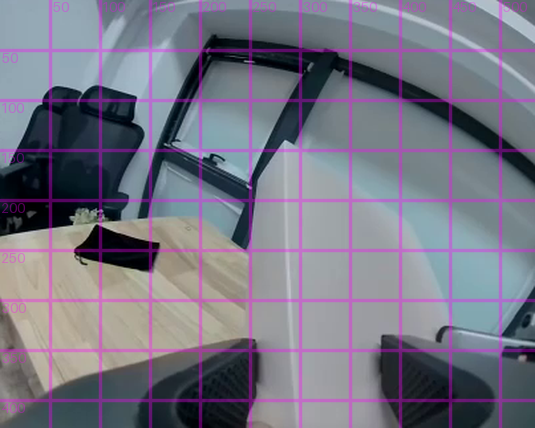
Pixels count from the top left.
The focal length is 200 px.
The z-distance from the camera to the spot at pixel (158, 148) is 1.41 m.
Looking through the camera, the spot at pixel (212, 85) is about 1.33 m away.
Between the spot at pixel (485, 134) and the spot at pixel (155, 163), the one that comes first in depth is the spot at pixel (485, 134).
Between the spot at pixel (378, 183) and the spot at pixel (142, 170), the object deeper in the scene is the spot at pixel (142, 170).
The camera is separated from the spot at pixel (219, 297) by 0.48 m.
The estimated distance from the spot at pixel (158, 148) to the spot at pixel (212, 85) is 0.57 m.
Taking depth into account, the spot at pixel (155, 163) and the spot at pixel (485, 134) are 2.03 m apart.
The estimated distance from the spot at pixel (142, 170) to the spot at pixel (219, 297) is 1.32 m.
